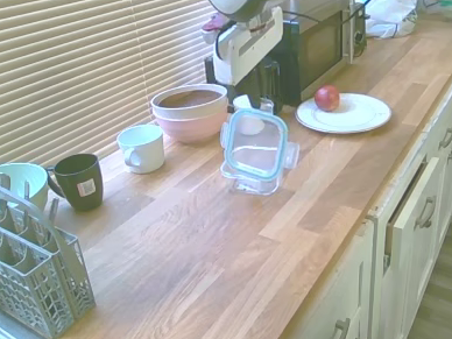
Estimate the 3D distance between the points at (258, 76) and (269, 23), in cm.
9.5
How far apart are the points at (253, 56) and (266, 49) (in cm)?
4.8
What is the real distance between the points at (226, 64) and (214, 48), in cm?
3.1
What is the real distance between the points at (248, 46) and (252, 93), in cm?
11.0
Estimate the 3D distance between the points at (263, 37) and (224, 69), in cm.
11.8
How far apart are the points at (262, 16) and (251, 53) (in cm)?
6.6
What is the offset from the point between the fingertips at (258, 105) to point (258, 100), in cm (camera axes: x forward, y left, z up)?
-2.0, -0.1, 0.8
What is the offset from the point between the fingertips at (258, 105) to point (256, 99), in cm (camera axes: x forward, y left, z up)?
-2.0, 0.2, 1.0
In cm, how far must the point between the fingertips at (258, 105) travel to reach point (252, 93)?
3.5
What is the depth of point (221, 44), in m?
0.716
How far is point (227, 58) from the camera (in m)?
0.721
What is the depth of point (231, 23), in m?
0.728
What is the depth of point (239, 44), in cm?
73.7
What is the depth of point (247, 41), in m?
0.764
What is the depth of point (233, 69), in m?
0.734
